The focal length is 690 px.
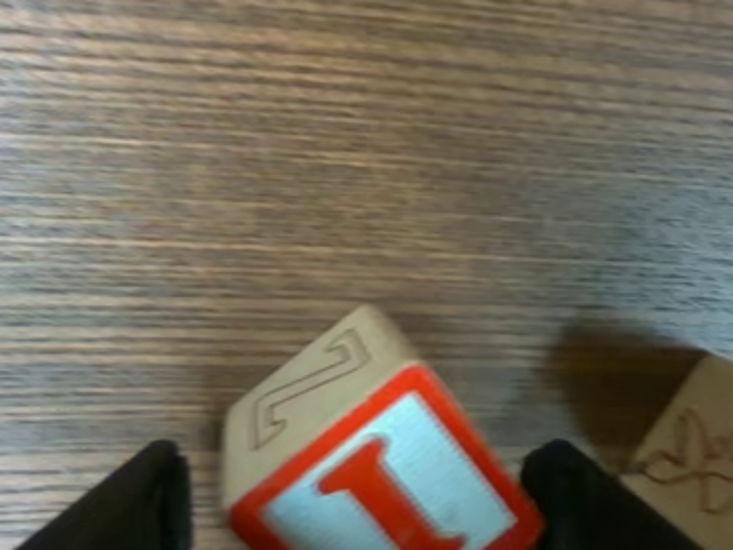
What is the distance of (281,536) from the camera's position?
0.08 metres

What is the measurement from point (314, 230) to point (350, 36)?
3.0 centimetres

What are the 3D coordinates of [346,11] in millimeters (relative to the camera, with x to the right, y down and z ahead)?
(-3, -40, 102)

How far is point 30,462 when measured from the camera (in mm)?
106

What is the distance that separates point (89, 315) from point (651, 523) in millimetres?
81

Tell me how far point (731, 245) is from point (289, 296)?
0.08 metres

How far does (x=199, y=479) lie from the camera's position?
111mm

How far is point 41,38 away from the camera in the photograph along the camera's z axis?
9.5 centimetres

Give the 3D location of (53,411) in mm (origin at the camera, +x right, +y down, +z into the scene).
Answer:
(-48, 21, 106)

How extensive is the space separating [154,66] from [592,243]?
76mm

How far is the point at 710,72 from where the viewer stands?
0.371 feet

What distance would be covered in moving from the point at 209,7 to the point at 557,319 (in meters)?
0.07

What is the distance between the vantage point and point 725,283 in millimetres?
121

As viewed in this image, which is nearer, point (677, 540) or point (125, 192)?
point (677, 540)

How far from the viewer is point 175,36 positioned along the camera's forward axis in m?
0.10

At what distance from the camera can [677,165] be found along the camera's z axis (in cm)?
11.5

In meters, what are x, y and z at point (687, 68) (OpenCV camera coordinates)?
(0.054, -0.035, 0.112)

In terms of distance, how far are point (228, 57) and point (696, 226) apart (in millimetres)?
83

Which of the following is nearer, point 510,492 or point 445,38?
point 510,492

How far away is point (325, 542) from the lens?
8.0 centimetres

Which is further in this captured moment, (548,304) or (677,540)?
(548,304)
